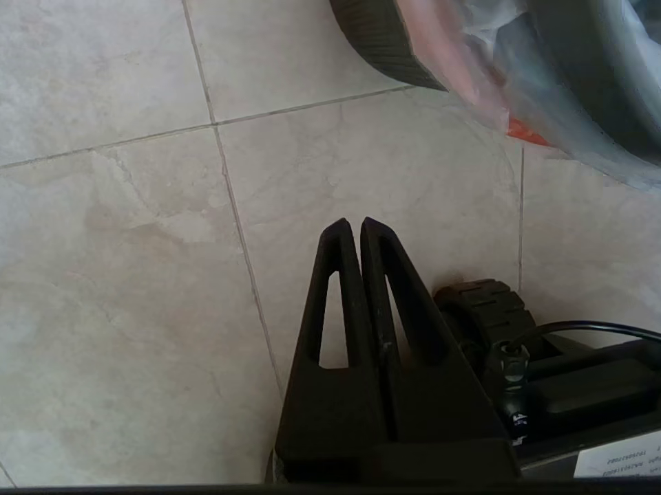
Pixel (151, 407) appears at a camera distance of 49 centimeters.
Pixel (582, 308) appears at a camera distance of 58 centimeters.
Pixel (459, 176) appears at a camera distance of 47 centimeters.
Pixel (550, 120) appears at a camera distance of 16 centimeters.
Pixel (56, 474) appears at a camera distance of 49 centimeters.
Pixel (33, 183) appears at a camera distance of 38 centimeters.
